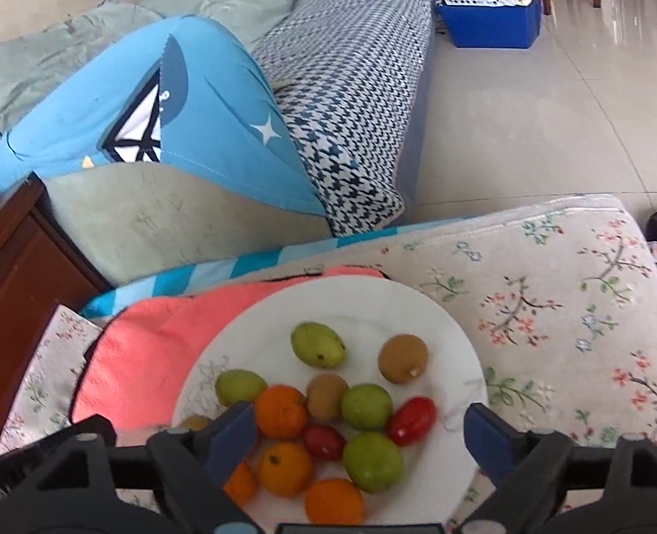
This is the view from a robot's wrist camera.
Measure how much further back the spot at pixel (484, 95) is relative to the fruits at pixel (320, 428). The front-to-back separation from the fruits at pixel (320, 428) back to the spot at pixel (484, 95) is 930 millimetres.
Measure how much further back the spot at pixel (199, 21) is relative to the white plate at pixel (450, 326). The front-to-back separation from the white plate at pixel (450, 326) back to the spot at pixel (199, 21) is 44 millimetres.
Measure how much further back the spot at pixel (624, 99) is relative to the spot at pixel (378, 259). The front-to-back separation from the spot at pixel (378, 259) back to the spot at pixel (624, 99) is 592 millimetres.
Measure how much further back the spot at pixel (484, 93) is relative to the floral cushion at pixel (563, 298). The front-to-back separation from the floral cushion at pixel (563, 298) back to the spot at pixel (484, 93) is 912 millimetres.
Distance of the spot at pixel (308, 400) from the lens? The spot at pixel (308, 400) lies at roughly 233 millimetres from the camera.
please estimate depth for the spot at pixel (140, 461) The camera is separated from the spot at pixel (140, 461) by 77 millimetres.
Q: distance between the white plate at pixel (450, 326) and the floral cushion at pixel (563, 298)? The distance separating the white plate at pixel (450, 326) and the floral cushion at pixel (563, 298) is roughly 83 millimetres.
